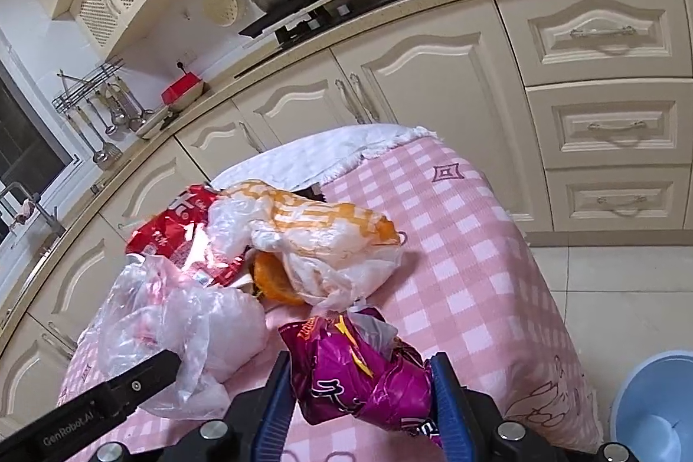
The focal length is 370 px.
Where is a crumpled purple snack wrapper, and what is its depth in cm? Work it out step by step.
Pixel: (361, 379)
Edge pixels: (348, 312), (368, 422)
Size in pixels = √((368 - 348)² + (422 - 312)²) = 112 px
Physical size ≈ 3.6 cm
Depth = focal length × physical size / size in pixels = 370 × 3.6 / 112 = 11.9 cm
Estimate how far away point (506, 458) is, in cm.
7.0
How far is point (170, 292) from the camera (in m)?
0.188
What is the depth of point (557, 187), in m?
0.826
